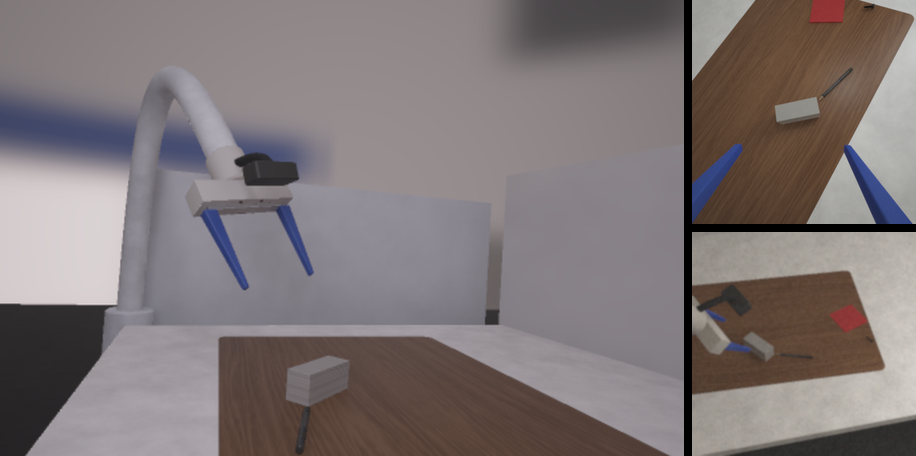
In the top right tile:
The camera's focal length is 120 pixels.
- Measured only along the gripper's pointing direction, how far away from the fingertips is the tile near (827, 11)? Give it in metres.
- 0.292 metres
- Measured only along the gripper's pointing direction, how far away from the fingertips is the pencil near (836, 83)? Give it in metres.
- 0.166 metres
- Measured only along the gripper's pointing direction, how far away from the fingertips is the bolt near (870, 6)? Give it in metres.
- 0.273 metres
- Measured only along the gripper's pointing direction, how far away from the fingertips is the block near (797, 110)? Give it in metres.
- 0.114 metres
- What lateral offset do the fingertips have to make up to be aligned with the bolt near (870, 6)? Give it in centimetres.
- right by 17.5 centimetres
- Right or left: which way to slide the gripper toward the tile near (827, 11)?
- right
